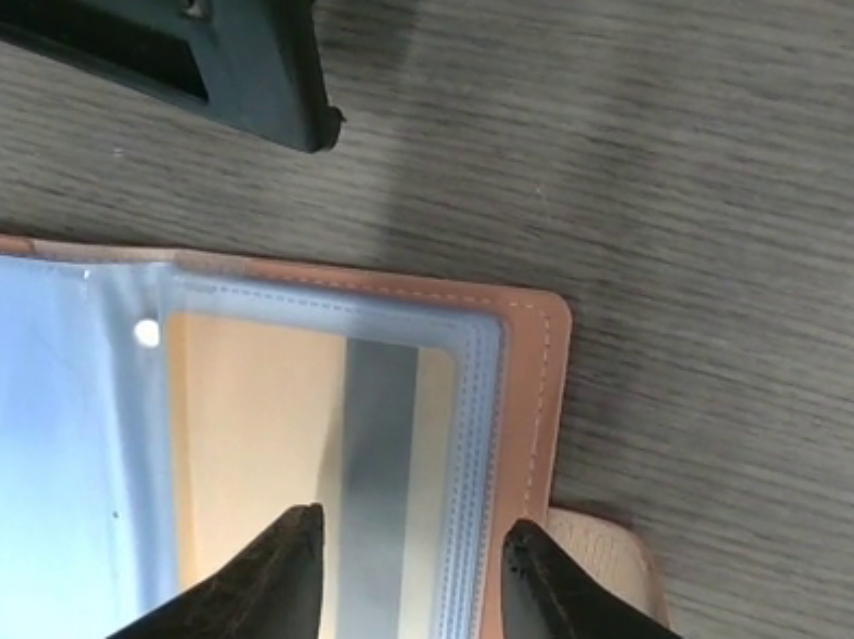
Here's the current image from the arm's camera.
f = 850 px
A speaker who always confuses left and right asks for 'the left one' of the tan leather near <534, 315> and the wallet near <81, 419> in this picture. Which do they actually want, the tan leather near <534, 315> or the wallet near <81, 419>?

The tan leather

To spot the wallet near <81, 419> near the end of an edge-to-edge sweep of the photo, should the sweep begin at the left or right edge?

Right

